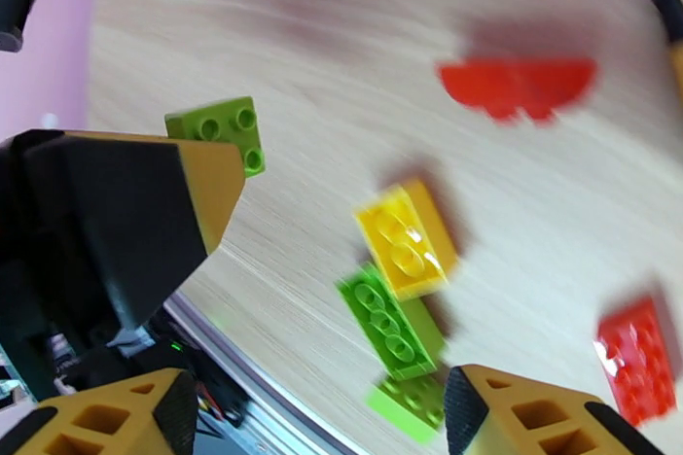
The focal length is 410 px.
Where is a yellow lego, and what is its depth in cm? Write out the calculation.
Pixel: (408, 240)
Edge pixels: (375, 258), (443, 224)
Size in pixels = √((443 − 375)² + (258 − 224)²) = 76 px
Real size ≈ 3.6 cm
Distance = focal length × real size ÷ size in pixels = 410 × 3.6 ÷ 76 = 19.4 cm
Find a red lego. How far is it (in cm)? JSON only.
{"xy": [629, 340], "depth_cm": 12.3}
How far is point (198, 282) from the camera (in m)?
0.359
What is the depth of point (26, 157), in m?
0.085
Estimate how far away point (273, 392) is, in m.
0.335
